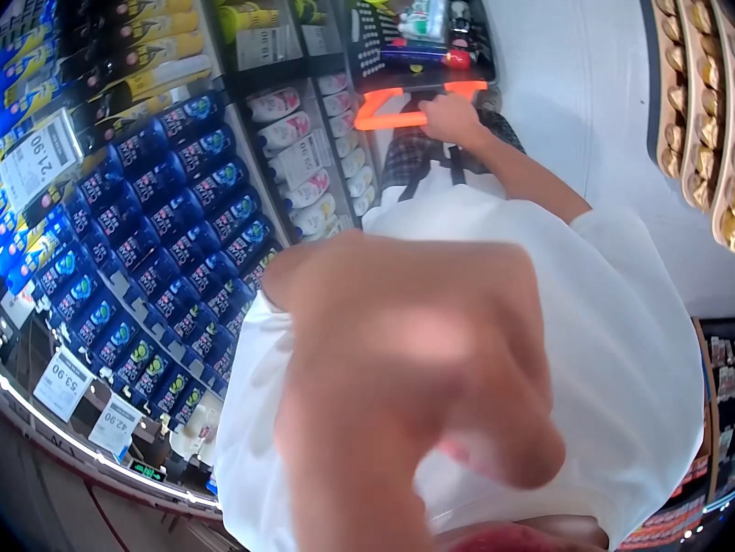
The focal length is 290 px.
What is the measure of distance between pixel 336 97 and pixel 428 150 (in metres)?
0.621

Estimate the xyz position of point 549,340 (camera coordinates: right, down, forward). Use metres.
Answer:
(0.123, 0.045, 0.160)

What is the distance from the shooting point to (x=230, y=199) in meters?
0.620

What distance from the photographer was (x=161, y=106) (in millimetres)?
459

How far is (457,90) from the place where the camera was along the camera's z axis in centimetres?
53.1

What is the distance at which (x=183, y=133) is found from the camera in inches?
19.79

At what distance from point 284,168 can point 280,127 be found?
0.136m

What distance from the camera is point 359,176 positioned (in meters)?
1.246

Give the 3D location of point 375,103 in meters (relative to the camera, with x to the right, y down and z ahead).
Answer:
(0.018, -0.392, 0.563)

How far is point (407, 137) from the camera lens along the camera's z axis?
65.5 centimetres

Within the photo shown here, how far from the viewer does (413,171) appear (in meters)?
0.587

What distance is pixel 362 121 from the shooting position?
1.692 feet

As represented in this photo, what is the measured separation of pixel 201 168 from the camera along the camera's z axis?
54.4 cm

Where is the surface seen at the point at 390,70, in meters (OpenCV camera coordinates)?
(0.077, -0.657, 0.739)
